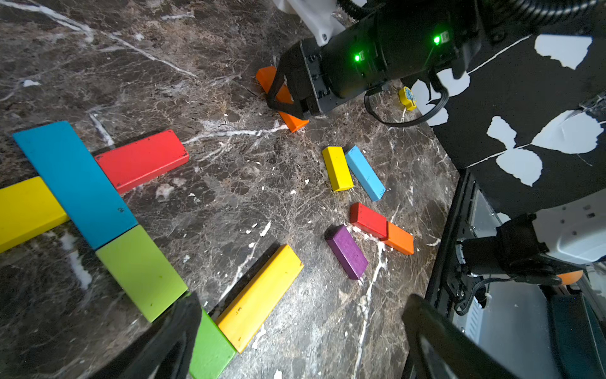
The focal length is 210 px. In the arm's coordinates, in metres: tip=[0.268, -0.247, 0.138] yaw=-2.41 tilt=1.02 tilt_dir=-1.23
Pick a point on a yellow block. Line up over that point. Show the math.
Yellow block: at (240, 321)
Going straight down, the gripper lands at: (226, 297)
Offset right in the image ≈ 0.011 m
Offset up in the image ≈ -0.016 m
Image right, in the arm's axes = (cos(yaw), sin(yaw)) = (cos(-2.41), sin(-2.41)) = (-0.744, -0.668)
Image up, in the arm's axes = (-sin(yaw), cos(yaw)) = (0.668, -0.744)
Move = offset right × image right + offset up × image up = 0.011 × (-0.744, -0.668) + (-0.016) × (0.668, -0.744) = (-0.019, 0.005) m
Target = tip + move = (0.268, -0.247) + (-0.019, 0.005) = (0.249, -0.242) m
Distance to move = √((-0.019)² + 0.005²) = 0.01965 m
Already lined up (within 0.02 m)? 0.01965 < 0.02, so yes
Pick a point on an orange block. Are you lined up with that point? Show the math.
Orange block: at (266, 74)
Going straight down, the gripper lands at: (226, 297)
Offset right in the image ≈ 0.013 m
Offset up in the image ≈ 0.252 m
Image right, in the arm's axes = (cos(yaw), sin(yaw)) = (cos(-2.41), sin(-2.41)) = (-0.744, -0.668)
Image up, in the arm's axes = (-sin(yaw), cos(yaw)) = (0.668, -0.744)
Move = offset right × image right + offset up × image up = 0.013 × (-0.744, -0.668) + 0.252 × (0.668, -0.744) = (0.159, -0.196) m
Target = tip + move = (0.268, -0.247) + (0.159, -0.196) = (0.427, -0.443) m
Distance to move = √(0.159² + (-0.196)²) = 0.252 m
Lined up (within 0.02 m)? 0.252 ≥ 0.02, so no
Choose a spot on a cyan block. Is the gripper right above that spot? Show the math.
Cyan block: at (358, 165)
Going straight down, the gripper lands at: (226, 297)
Offset right in the image ≈ 0.178 m
Offset up in the image ≈ 0.172 m
Image right, in the arm's axes = (cos(yaw), sin(yaw)) = (cos(-2.41), sin(-2.41)) = (-0.744, -0.668)
Image up, in the arm's axes = (-sin(yaw), cos(yaw)) = (0.668, -0.744)
Move = offset right × image right + offset up × image up = 0.178 × (-0.744, -0.668) + 0.172 × (0.668, -0.744) = (-0.018, -0.247) m
Target = tip + move = (0.268, -0.247) + (-0.018, -0.247) = (0.250, -0.494) m
Distance to move = √((-0.018)² + (-0.247)²) = 0.248 m
Lined up (within 0.02 m)? 0.248 ≥ 0.02, so no
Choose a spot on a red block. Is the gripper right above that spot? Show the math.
Red block: at (137, 162)
Going straight down, the gripper lands at: (226, 297)
Offset right in the image ≈ -0.089 m
Offset up in the image ≈ 0.095 m
Image right, in the arm's axes = (cos(yaw), sin(yaw)) = (cos(-2.41), sin(-2.41)) = (-0.744, -0.668)
Image up, in the arm's axes = (-sin(yaw), cos(yaw)) = (0.668, -0.744)
Move = offset right × image right + offset up × image up = -0.089 × (-0.744, -0.668) + 0.095 × (0.668, -0.744) = (0.130, -0.011) m
Target = tip + move = (0.268, -0.247) + (0.130, -0.011) = (0.398, -0.258) m
Distance to move = √(0.130² + (-0.011)²) = 0.130 m
Lined up (within 0.02 m)? 0.130 ≥ 0.02, so no
